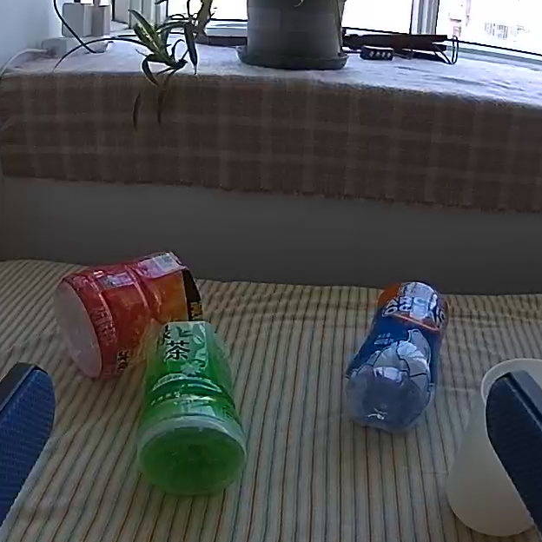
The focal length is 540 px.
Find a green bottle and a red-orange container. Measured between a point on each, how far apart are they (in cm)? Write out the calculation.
Green bottle: at (190, 407), depth ≈ 28.8 cm
Red-orange container: at (119, 311), depth ≈ 36.2 cm
Difference across the image ≈ 7.4 cm
Depth difference = 36.2 − 28.8 = 7.4 cm
Distance = √(difference across the image² + depth difference²) = √(7.4² + 7.4²) = 10.5 cm
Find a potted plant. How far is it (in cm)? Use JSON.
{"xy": [294, 19], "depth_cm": 62.0}
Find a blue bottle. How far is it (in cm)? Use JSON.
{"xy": [397, 358], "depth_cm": 33.3}
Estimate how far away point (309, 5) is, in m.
0.613
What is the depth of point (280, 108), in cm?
56.7
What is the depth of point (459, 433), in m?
0.349
